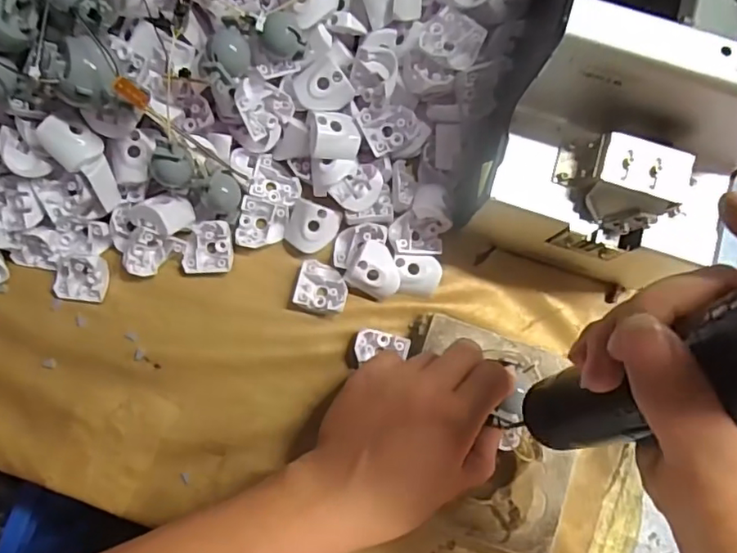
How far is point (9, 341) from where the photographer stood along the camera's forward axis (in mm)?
342

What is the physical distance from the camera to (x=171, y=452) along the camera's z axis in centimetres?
33.5

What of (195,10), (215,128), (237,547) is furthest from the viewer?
(215,128)

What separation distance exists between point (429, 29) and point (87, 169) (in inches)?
8.49

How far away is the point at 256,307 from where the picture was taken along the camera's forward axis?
0.35m

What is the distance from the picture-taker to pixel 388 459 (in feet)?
0.86

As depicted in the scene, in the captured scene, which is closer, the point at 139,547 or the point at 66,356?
the point at 139,547

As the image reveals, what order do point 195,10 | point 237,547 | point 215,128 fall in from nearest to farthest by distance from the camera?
1. point 237,547
2. point 195,10
3. point 215,128

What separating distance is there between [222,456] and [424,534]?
130 millimetres

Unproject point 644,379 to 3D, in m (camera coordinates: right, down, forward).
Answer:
(0.080, 0.030, 0.169)

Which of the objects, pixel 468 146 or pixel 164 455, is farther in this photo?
pixel 468 146

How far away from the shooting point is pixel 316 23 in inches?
13.38

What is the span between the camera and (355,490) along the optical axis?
0.855ft

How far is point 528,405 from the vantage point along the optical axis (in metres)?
0.27

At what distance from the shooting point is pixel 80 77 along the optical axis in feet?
0.94

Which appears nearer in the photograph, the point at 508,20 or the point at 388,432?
the point at 388,432

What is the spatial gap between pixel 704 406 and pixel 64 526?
0.54 meters

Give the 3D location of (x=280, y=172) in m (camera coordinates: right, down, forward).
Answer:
(-0.059, -0.069, 0.374)

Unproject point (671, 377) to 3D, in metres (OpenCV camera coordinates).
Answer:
(0.086, 0.029, 0.166)

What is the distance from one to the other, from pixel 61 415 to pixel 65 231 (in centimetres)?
11.4

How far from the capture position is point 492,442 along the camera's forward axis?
31.3 cm

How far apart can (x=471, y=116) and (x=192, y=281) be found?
20.3 cm
